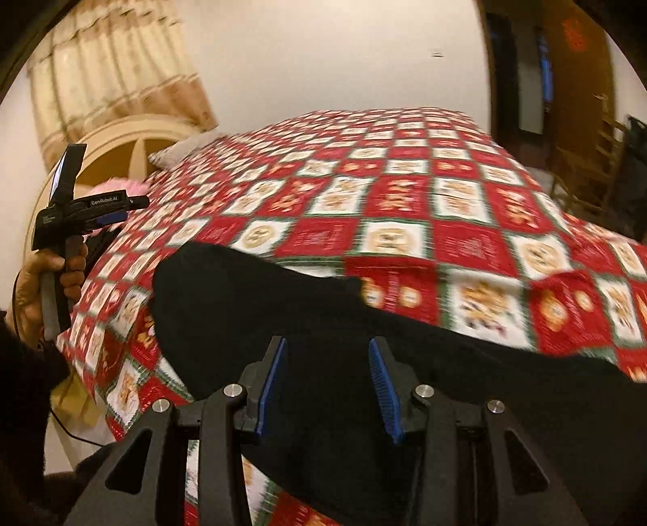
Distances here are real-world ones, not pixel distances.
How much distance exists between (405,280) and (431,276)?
2.5cm

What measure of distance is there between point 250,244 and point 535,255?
0.37 m

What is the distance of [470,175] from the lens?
363 mm

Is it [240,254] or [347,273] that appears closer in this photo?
[347,273]

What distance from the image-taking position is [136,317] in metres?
0.28

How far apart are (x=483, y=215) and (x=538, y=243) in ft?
0.28

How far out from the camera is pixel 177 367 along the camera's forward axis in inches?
8.11

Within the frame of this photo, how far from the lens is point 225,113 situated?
68.30 inches

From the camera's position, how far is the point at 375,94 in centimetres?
161.3

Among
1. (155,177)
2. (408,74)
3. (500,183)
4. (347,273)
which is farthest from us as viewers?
(408,74)

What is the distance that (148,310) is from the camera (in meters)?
0.28

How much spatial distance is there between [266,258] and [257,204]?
177 millimetres

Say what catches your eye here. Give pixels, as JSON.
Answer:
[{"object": "cream headboard", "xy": [121, 141]}]

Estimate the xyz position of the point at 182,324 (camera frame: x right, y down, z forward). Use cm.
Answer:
(-15.2, 4.9, 22.9)

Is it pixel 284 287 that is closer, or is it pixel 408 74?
pixel 284 287

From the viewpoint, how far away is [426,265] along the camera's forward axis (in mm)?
219

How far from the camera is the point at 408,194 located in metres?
0.34

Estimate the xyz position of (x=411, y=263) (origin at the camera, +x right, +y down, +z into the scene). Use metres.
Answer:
(0.081, -0.014, 0.227)
